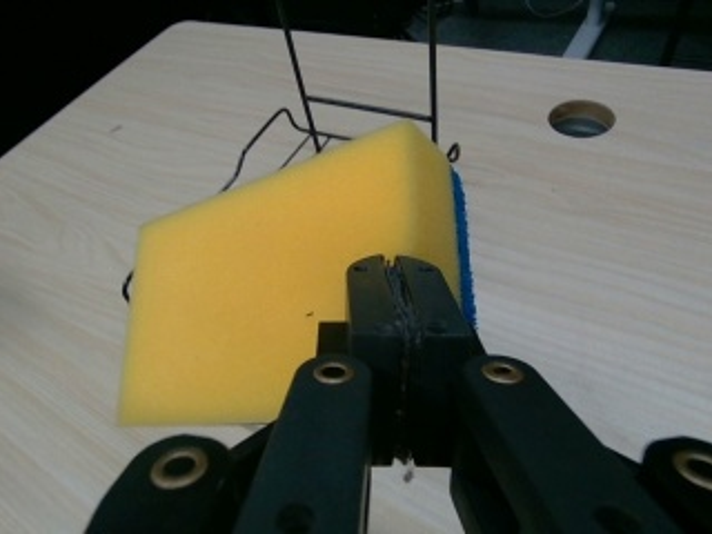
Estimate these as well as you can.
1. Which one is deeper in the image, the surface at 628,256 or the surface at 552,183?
surface at 552,183
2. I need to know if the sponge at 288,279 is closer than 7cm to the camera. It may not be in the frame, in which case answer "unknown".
Nope.
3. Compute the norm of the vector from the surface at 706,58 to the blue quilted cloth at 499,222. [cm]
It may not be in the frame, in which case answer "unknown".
unknown
